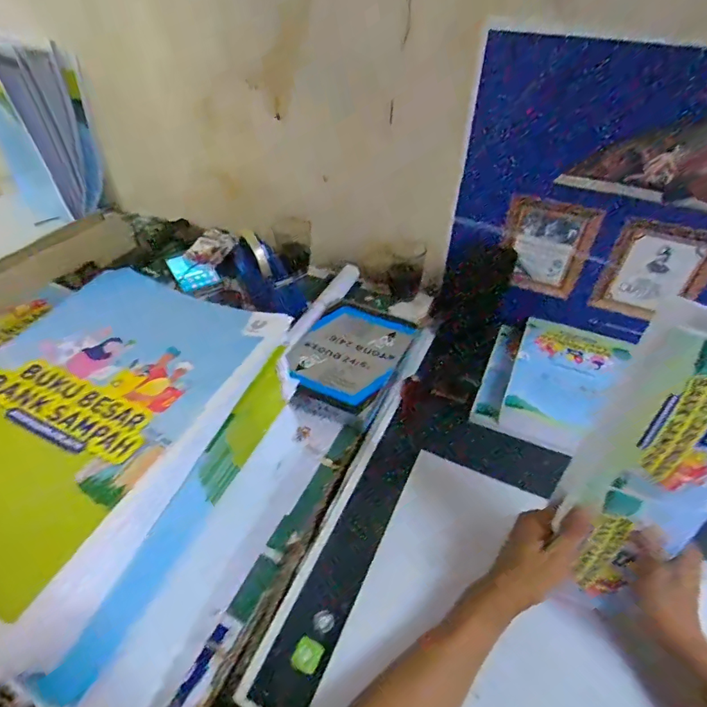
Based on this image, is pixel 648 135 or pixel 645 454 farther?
pixel 648 135

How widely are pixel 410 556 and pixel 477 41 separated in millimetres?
628

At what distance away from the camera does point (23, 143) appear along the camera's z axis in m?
0.873

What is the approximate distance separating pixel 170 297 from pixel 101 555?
0.275 meters

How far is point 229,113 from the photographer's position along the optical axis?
0.739 m

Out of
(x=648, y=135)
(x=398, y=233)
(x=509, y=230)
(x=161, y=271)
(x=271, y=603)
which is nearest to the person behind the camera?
(x=271, y=603)

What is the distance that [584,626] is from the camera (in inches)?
17.86

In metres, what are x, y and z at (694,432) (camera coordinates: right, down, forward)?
(0.264, 0.061, 0.356)

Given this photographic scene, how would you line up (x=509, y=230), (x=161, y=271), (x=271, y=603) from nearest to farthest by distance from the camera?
(x=271, y=603), (x=509, y=230), (x=161, y=271)

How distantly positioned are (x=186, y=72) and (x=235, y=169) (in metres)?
0.161

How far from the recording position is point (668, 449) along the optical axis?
14.58 inches

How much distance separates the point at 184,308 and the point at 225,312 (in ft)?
0.145

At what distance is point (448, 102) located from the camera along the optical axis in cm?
62.6

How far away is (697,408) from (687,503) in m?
0.097

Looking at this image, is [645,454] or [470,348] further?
[470,348]

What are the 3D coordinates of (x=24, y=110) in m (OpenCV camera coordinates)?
(-0.599, -0.443, 0.831)

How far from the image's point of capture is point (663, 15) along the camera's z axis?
0.443 m

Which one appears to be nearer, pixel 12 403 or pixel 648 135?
pixel 12 403

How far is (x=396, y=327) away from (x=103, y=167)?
2.517 feet

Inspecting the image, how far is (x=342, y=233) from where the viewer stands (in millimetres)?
786

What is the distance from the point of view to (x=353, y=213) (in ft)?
2.510

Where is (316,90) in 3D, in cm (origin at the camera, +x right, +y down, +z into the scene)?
(-5.6, -39.7, 69.0)

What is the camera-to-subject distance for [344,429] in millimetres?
583
